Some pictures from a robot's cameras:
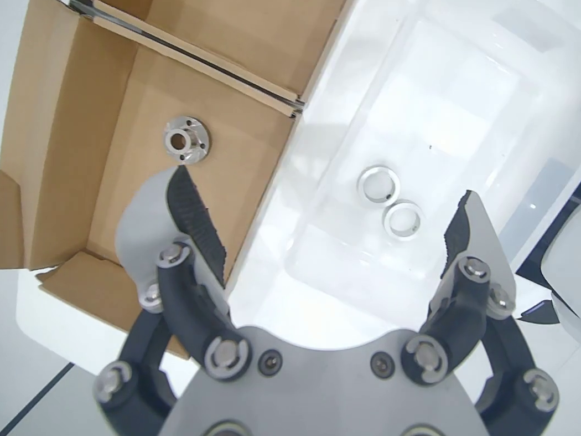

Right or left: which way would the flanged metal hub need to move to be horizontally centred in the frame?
Right.

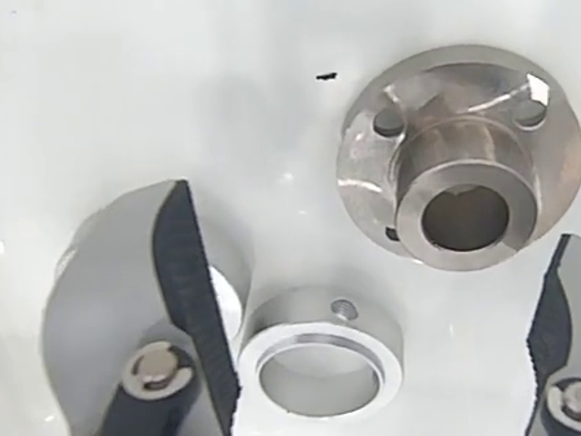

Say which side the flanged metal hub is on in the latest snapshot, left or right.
Right.

